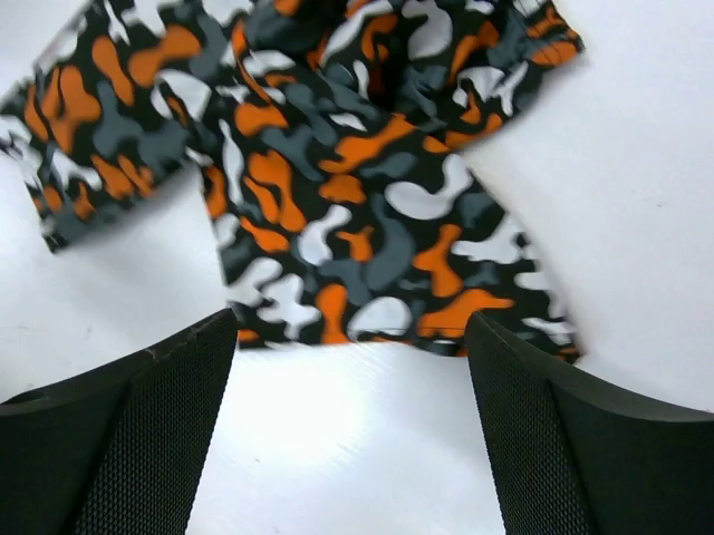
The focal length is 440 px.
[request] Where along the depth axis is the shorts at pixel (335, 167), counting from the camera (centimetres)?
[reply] 30.2 centimetres
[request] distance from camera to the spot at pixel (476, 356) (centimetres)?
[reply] 13.3 centimetres
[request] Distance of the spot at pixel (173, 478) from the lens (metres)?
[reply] 0.102 metres
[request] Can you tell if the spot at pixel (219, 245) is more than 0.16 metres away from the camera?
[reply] yep
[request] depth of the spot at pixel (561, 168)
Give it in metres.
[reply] 0.312 metres
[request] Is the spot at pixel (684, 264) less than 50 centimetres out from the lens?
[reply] yep
